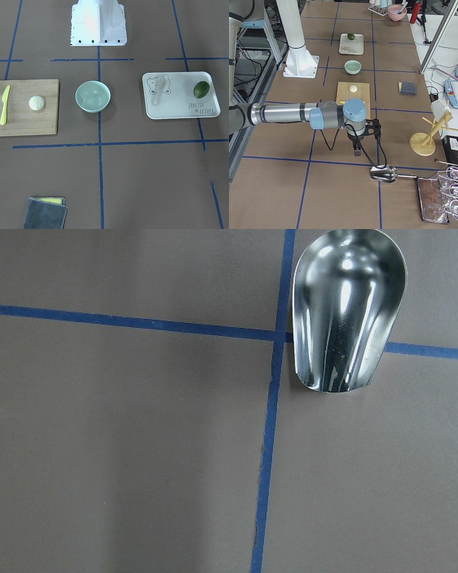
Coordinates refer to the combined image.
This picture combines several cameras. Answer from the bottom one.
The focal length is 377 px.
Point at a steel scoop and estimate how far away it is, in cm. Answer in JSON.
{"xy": [348, 315], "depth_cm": 34.0}
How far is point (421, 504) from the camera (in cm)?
35.5
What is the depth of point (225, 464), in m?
0.367
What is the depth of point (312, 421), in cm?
36.5
